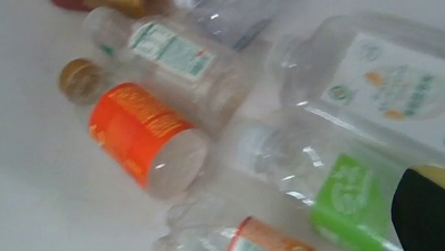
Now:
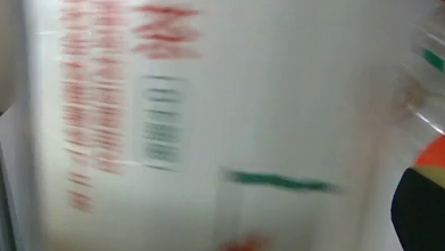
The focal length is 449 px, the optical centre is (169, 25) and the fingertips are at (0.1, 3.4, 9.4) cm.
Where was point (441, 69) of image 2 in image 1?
[110, 54]
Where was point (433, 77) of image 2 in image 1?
[107, 61]
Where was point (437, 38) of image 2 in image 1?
[109, 34]
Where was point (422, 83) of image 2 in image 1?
[102, 67]
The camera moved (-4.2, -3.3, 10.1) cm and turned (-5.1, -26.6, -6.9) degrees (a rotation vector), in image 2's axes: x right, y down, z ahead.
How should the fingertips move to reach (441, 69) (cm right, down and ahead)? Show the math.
Match in image 1: (110, 54)
Lens distortion: small
Without the rotation = (110, 54) rotated by (5.1, 26.6, 6.9) degrees = (323, 19)
Parallax in x = 323 − 441 = -118 px
Pixels from centre = 323 − 169 = 154 px
Depth = (focal length × move right − pixels from centre × move ahead) / parallax = (449 × (-4.2) − 154 × 10.1) / (-118) = (-1885.8 − 1555.4) / (-118) = -3441.2 / (-118) = 29.2 cm
Right of the camera ≈ 17.9 cm
Down from the camera ≈ 2.9 cm
Offset = (right, down, depth) − fingertips = (17.9, 2.9, 29.2) − (0.1, 3.4, 9.4) = (17.8, -0.5, 19.8) cm
Is that point where the fingertips would close? no
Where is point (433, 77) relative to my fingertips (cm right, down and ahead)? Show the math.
Match in image 1: (107, 61)
Lens distortion: small
Without the rotation = (107, 61) rotated by (5.1, 26.6, 6.9) degrees = (319, 26)
Parallax in x = 319 − 433 = -114 px
Pixels from centre = 319 − 169 = 150 px
Depth = (focal length × move right − pixels from centre × move ahead) / parallax = (449 × (-4.2) − 150 × 10.1) / (-114) = (-1885.8 − 1515) / (-114) = -3400.8 / (-114) = 29.8 cm
Right of the camera = (x − centre x) × depth / focal length = (433 − 169) × 29.8 / 449 = 17.5 cm
Down from the camera = (y − centre y) × depth / focal length = (77 − 25) × 29.8 / 449 = 3.5 cm
Offset = (right, down, depth) − fingertips = (17.5, 3.5, 29.8) − (0.1, 3.4, 9.4) = (17.4, 0.1, 20.4) cm
Is that point where the fingertips would close? no
